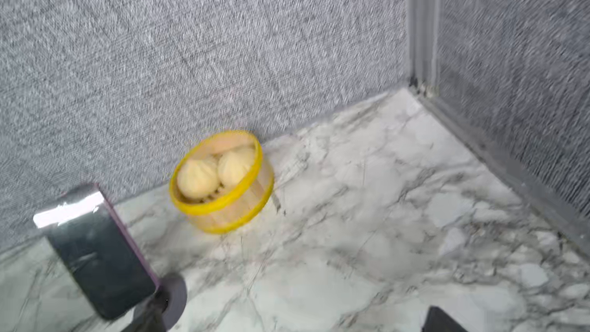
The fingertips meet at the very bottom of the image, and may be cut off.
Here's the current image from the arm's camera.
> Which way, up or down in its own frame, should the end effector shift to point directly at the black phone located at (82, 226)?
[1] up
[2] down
2
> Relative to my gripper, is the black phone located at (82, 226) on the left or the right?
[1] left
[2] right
1
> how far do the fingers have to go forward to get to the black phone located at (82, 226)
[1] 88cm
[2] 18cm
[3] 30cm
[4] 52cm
2
